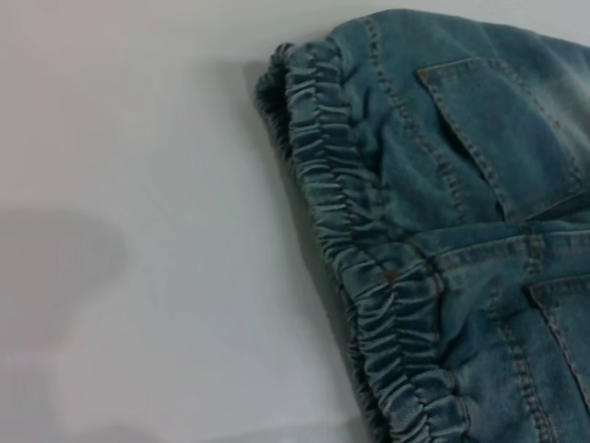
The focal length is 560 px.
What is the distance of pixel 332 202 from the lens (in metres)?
0.287

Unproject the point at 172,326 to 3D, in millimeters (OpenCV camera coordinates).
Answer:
(-47, 41, 230)

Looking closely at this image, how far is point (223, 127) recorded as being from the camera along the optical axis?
286 millimetres

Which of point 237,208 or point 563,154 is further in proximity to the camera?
point 563,154

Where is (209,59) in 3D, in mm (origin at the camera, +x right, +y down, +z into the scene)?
(-42, -89, 301)

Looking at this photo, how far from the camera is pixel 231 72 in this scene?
305 millimetres

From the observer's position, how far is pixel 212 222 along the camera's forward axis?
26.0 centimetres

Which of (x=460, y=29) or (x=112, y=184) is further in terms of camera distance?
(x=460, y=29)

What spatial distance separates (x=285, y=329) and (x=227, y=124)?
0.109 metres

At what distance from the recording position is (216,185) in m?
0.269

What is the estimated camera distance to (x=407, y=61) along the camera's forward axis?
0.377 meters

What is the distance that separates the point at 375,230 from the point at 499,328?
0.283 ft

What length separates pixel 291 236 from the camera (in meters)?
0.279

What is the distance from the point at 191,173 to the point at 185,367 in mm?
91

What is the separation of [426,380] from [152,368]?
123mm

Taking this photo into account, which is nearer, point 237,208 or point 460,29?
point 237,208

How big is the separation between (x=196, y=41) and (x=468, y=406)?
0.229 m

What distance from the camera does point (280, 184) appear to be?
0.953 feet

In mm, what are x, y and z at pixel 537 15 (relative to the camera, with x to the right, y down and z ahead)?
(234, -197, 532)

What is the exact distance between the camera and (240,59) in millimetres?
312

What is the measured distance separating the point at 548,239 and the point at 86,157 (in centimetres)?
25.3
